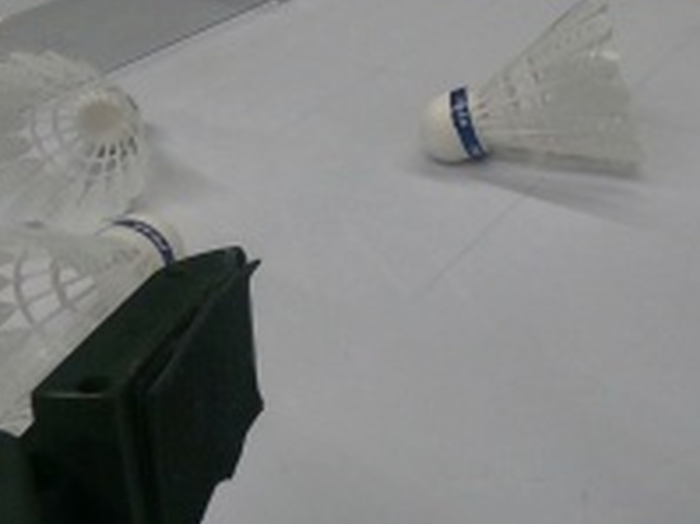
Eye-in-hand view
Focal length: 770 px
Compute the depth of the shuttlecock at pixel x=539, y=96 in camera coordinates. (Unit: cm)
26 cm.
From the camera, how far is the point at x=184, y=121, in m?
0.36 m.
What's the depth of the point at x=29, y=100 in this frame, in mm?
298 mm.
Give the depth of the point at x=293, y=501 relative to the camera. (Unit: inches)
7 in.
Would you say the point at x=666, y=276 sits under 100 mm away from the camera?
No.
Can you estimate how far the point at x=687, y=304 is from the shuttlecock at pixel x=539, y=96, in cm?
9 cm.
